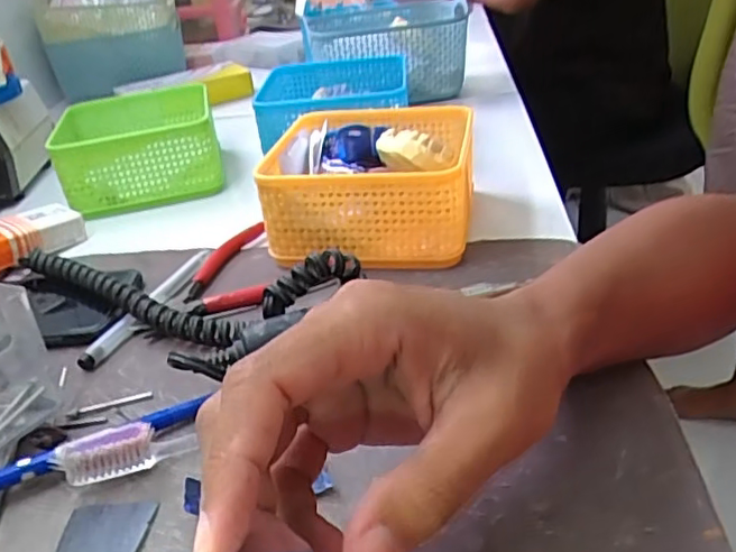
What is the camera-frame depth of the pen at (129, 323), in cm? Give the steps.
Edges: (79, 367), (210, 252)
Physical span parallel to the image plane ~ 10.8 cm
Span in pixels = sqrt((210 - 79)**2 + (367 - 252)**2) = 174 px
Focal length ~ 670 px
Depth = focal length * physical span / span in pixels = 670 * 10.8 / 174 = 41.6 cm
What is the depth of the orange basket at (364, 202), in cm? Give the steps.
Edges: (255, 184), (473, 184)
Physical span parallel to the image plane ~ 15.1 cm
Span in pixels = 473 - 255 = 218 px
Depth = focal length * physical span / span in pixels = 670 * 15.1 / 218 = 46.4 cm
